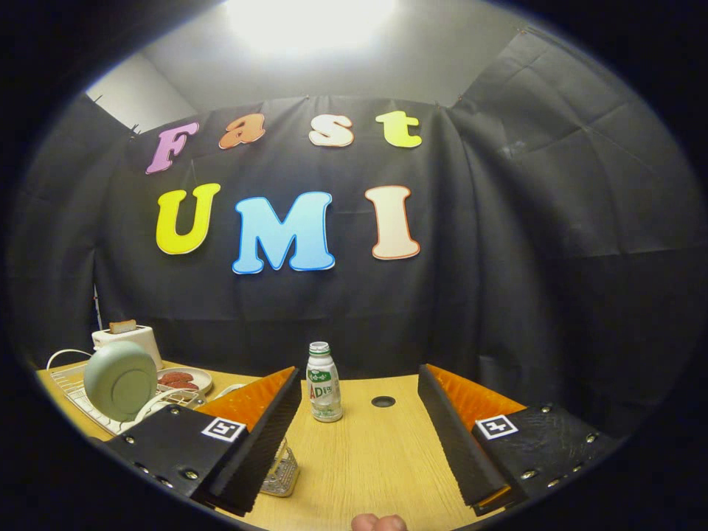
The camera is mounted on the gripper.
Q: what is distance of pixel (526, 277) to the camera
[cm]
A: around 58.6 cm
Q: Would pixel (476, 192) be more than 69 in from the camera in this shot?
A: no
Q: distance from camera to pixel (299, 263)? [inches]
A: around 30.1 in
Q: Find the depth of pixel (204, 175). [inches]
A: around 30.7 in
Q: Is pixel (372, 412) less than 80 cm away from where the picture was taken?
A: yes
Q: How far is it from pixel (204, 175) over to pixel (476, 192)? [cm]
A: around 106.4 cm
